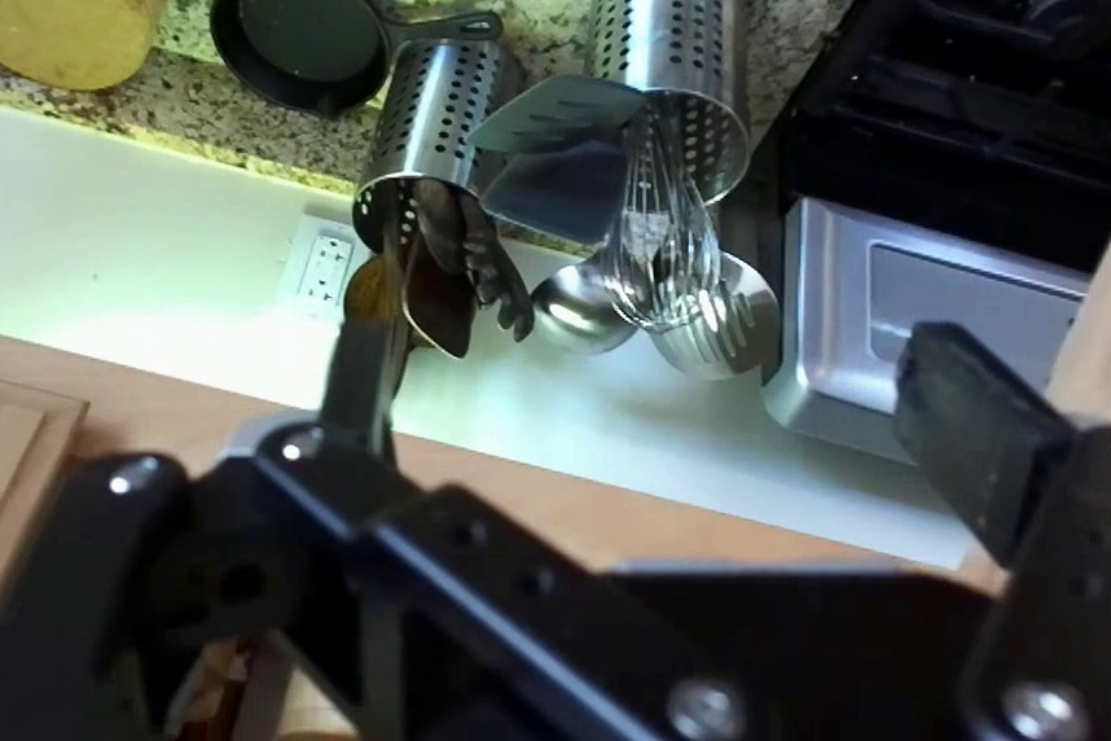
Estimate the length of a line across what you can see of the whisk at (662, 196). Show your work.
Real size ≈ 16.6 cm
Edge pixels: (662, 102), (662, 330)
Apparent size = 330 - 102 = 228 px
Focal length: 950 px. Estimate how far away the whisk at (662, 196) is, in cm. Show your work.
Depth = focal length * real size / apparent size = 950 * 16.6 / 228 = 69.2 cm
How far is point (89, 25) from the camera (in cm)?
76.8
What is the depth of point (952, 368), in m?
0.144
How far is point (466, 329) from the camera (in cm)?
67.4
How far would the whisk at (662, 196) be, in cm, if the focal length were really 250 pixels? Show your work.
Depth = focal length * real size / apparent size = 250 * 16.6 / 228 = 18.2 cm
